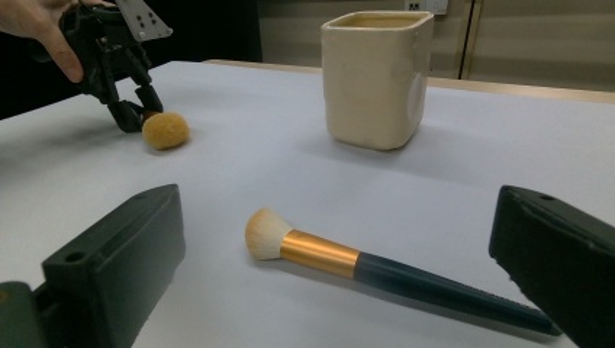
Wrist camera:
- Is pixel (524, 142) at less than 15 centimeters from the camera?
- no
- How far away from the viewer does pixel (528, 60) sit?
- 125.3 centimeters or so.
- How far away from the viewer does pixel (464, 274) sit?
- The camera is 17.9 centimeters from pixel (464, 274).
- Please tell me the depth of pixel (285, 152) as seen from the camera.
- Approximately 31.2 centimeters.
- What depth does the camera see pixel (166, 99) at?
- 47.8 centimeters.
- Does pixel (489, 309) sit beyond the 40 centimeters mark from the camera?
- no
